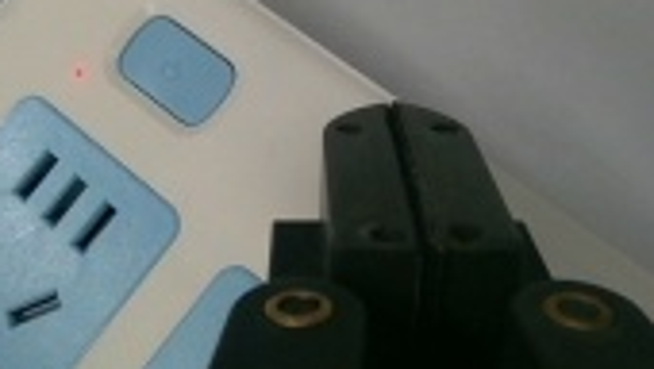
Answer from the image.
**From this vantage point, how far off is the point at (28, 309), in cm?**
11.9 cm

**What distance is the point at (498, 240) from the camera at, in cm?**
7.5 cm

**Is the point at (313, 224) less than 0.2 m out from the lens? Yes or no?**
Yes

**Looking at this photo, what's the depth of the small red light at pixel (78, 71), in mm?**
125 mm

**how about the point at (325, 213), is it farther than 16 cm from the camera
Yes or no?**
No

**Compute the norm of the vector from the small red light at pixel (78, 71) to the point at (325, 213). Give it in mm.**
59 mm

